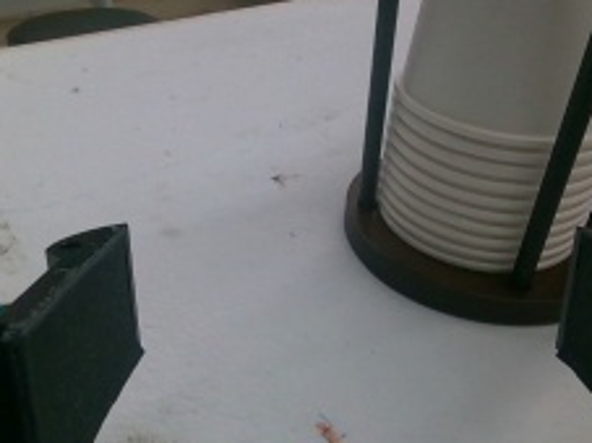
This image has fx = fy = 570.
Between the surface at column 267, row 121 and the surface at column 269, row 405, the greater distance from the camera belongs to the surface at column 267, row 121.
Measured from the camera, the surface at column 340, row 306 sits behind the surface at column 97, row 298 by 0.105 m.
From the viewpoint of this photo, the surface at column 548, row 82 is 0.161 m away.
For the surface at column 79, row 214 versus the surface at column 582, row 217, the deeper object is the surface at column 79, row 214.
